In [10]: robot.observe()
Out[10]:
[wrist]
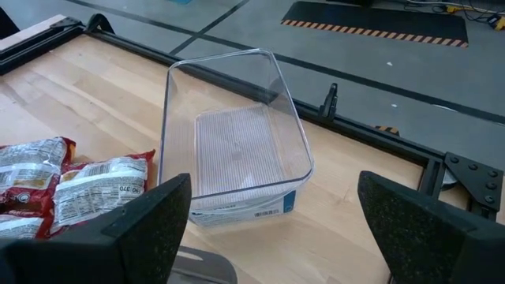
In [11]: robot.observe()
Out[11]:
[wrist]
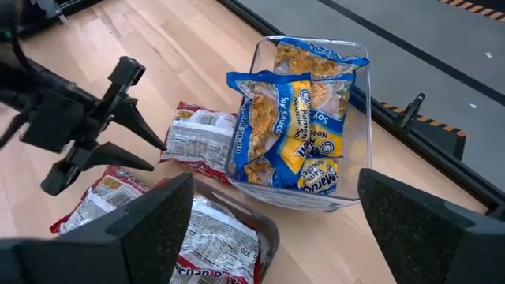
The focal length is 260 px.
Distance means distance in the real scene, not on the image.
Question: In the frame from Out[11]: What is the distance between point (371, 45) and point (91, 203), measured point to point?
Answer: Looks like 1842 millimetres.

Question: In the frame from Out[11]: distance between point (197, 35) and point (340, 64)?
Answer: Looks like 333 millimetres.

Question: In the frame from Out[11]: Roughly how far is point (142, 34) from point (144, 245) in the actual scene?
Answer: Estimated: 598 millimetres.

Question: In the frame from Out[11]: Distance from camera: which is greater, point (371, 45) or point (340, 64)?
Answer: Probably point (371, 45).

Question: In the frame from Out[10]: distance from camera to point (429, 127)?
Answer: Estimated at 1451 millimetres.

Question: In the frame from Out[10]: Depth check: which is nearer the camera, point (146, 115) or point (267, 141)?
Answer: It looks like point (267, 141) is nearer.

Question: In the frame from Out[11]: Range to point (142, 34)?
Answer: I'd say 561 millimetres.

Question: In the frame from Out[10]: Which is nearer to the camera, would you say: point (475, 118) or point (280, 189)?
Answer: The closer one is point (280, 189).

